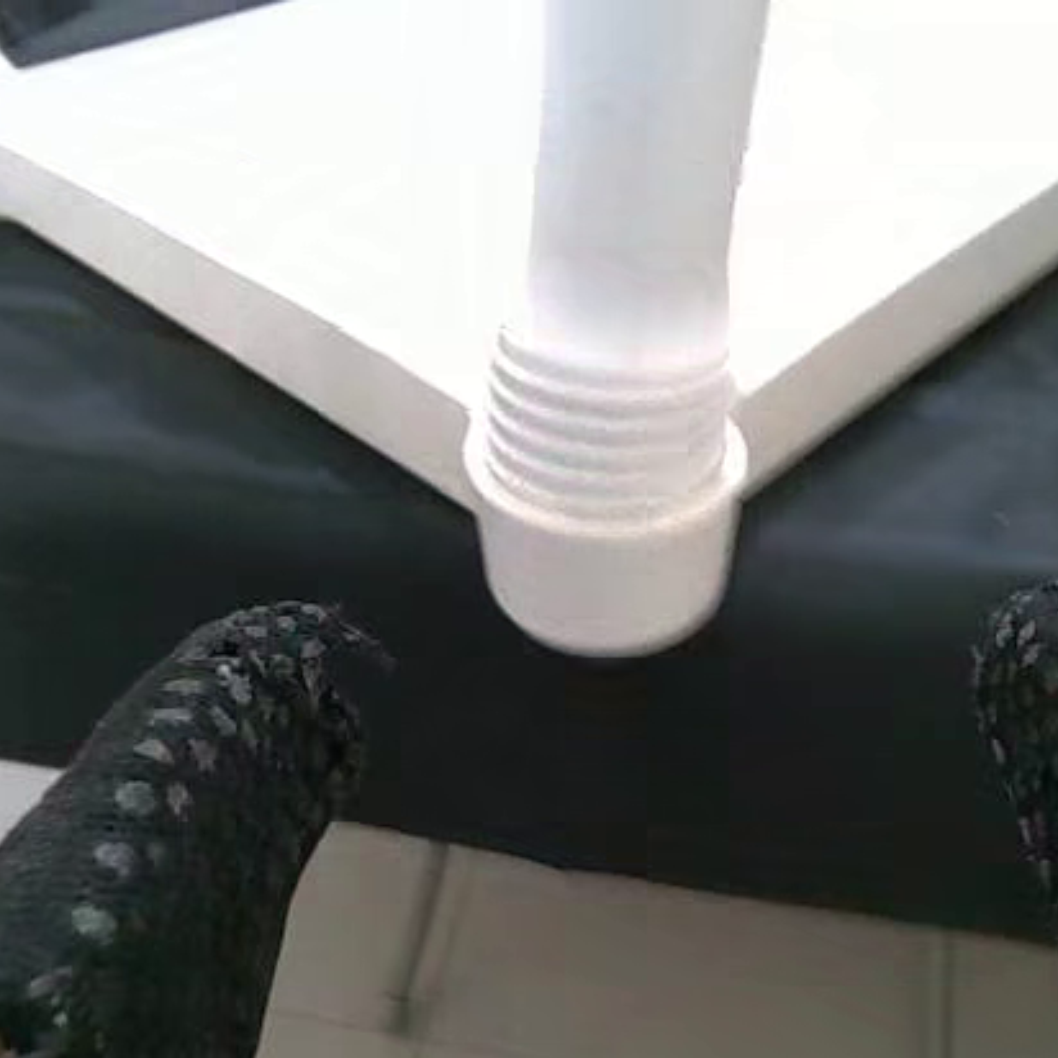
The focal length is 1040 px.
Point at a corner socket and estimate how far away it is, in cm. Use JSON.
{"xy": [609, 527], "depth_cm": 20.0}
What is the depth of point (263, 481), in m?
0.271
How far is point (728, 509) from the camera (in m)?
0.208
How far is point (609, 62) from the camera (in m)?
0.151
